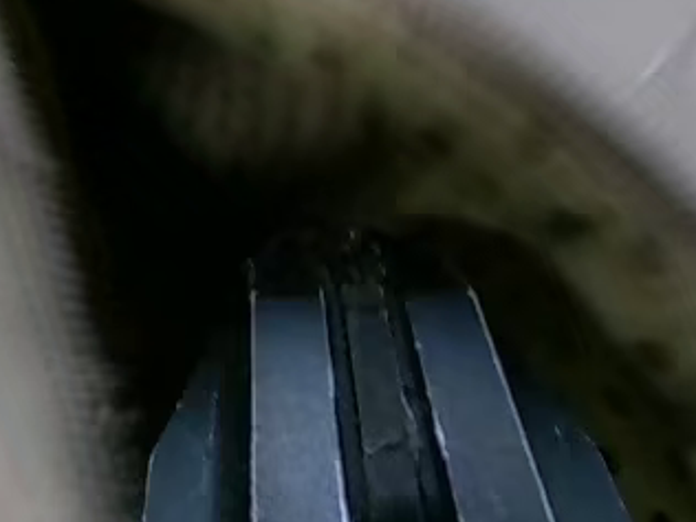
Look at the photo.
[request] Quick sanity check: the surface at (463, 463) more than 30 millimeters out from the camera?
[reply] Yep.
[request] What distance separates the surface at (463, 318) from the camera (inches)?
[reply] The camera is 3.0 inches from the surface at (463, 318).
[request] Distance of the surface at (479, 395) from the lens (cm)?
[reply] The camera is 7.0 centimeters from the surface at (479, 395).
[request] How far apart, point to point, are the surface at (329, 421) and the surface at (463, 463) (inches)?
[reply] About 0.4 inches apart.
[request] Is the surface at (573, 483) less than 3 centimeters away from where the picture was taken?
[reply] Nope.
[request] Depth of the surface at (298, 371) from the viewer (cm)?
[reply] I'd estimate 6.9 centimeters.
